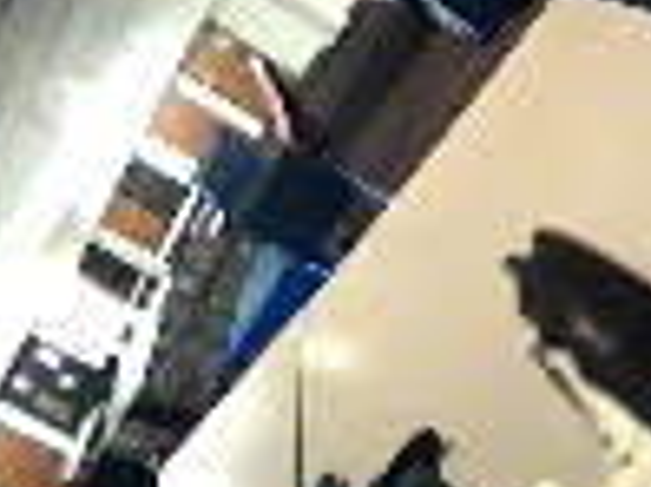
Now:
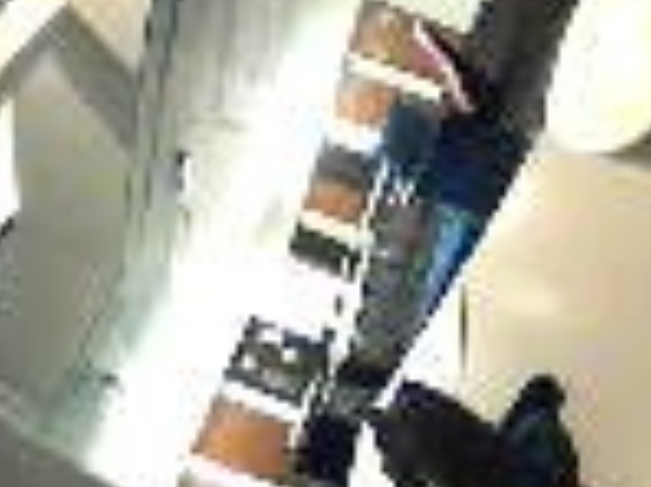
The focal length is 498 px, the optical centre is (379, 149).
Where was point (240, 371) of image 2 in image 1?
[11, 391]
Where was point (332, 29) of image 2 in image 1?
[166, 44]
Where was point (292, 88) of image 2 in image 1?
[112, 96]
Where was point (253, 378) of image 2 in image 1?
[24, 400]
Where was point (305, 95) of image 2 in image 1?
[124, 106]
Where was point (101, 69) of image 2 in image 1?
out of view
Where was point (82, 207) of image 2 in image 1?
out of view
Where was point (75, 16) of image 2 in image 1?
out of view
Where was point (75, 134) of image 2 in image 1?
out of view
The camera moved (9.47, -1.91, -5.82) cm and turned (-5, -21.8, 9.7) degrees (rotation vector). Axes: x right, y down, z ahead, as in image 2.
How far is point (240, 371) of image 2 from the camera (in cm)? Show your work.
Same point in image 1: (11, 391)
Lens distortion: too large to triangulate
Estimated depth ≈ 636.9 cm
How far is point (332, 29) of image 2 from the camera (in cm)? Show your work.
Same point in image 1: (166, 44)
Lens distortion: too large to triangulate
Estimated depth ≈ 652.6 cm
